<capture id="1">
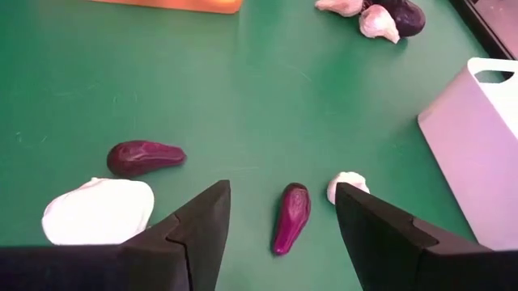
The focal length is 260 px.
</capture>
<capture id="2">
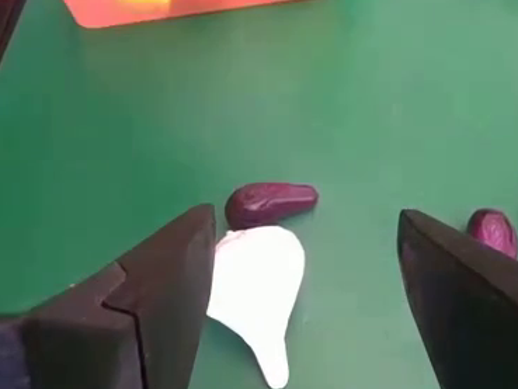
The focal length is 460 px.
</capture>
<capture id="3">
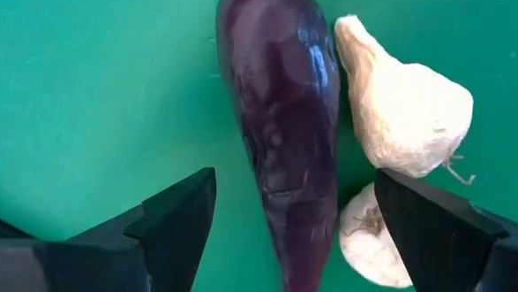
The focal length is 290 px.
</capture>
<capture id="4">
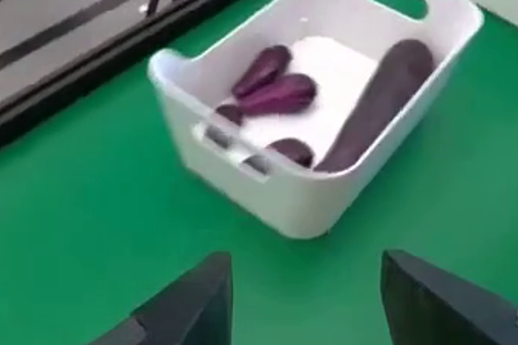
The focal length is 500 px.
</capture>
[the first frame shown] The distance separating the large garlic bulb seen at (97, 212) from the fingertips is 12.0cm.
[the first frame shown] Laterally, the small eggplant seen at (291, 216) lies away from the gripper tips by 1.4cm right.
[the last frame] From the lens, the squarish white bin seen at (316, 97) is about 38.8cm away.
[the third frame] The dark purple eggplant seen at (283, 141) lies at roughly 9.6cm from the camera.
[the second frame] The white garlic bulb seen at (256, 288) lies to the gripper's left.
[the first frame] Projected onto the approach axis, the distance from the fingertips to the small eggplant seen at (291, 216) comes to 7.5cm.
